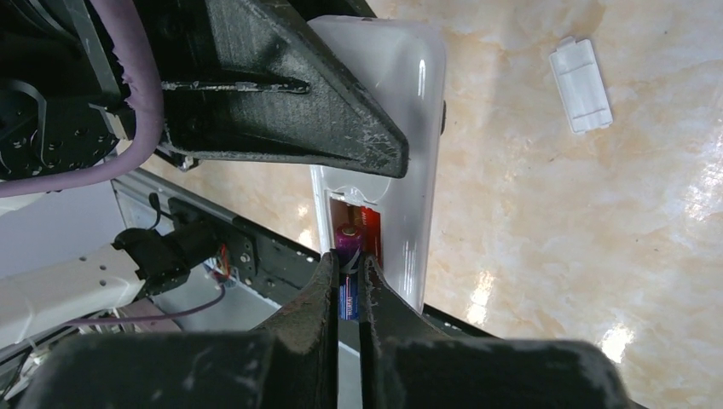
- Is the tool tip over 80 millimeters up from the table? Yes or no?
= yes
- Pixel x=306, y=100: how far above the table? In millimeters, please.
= 200
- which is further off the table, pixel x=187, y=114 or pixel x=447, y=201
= pixel x=187, y=114
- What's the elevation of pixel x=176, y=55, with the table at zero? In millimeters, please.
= 212
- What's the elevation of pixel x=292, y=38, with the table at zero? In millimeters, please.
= 204
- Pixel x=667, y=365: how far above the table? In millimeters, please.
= 0
